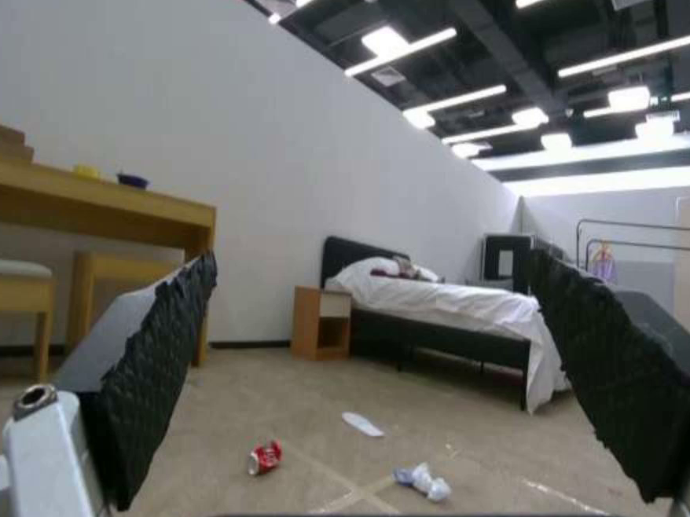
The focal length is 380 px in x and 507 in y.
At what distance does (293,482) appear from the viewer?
46.11 inches

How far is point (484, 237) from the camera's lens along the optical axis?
5.768m

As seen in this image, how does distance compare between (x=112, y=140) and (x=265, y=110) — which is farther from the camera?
(x=265, y=110)

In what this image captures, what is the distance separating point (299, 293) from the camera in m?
3.100

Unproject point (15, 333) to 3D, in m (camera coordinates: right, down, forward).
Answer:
(-1.793, 0.307, 2.063)

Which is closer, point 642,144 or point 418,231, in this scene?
point 418,231

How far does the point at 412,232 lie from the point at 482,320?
6.955ft

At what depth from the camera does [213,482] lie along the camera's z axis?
3.698ft

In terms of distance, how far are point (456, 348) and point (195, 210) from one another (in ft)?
6.020

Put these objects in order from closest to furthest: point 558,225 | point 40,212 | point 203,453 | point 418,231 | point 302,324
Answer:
1. point 203,453
2. point 40,212
3. point 302,324
4. point 418,231
5. point 558,225

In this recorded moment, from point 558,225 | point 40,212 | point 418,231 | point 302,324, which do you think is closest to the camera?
point 40,212

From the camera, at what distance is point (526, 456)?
160.6 centimetres

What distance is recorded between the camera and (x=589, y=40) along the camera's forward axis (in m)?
5.823

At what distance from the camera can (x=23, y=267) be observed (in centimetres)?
165.7

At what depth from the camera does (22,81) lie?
2.097 meters

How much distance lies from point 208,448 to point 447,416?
1.205 meters

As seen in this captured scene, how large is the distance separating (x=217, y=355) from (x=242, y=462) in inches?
60.56

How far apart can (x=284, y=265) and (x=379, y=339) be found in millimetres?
937

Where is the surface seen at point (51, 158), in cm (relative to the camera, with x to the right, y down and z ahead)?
(-168.1, -43.0, 218.4)

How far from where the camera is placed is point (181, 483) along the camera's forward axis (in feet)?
3.600

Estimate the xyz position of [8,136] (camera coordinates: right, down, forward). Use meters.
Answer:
(-1.580, -0.429, 1.792)

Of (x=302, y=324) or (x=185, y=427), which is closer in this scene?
(x=185, y=427)

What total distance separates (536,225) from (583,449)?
4.855m
